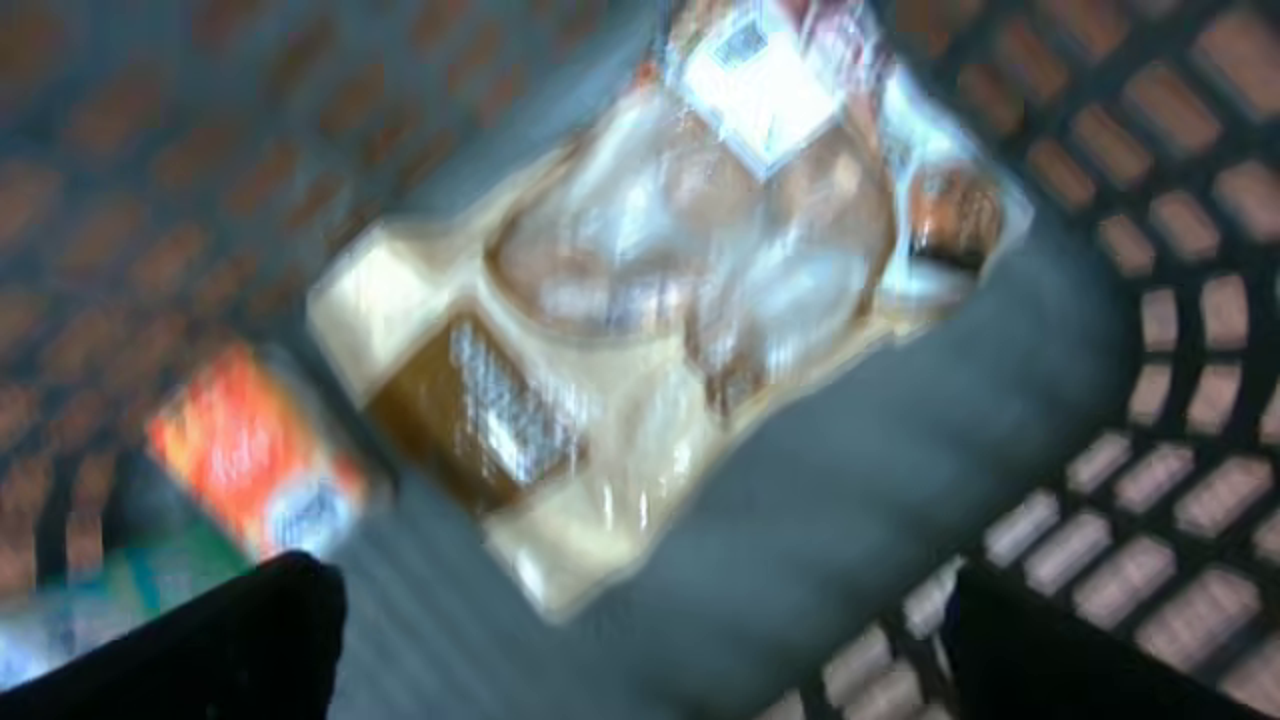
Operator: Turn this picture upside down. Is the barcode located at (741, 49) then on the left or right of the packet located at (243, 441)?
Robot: Left
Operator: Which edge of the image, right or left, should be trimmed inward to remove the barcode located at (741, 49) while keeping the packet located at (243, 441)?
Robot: Right
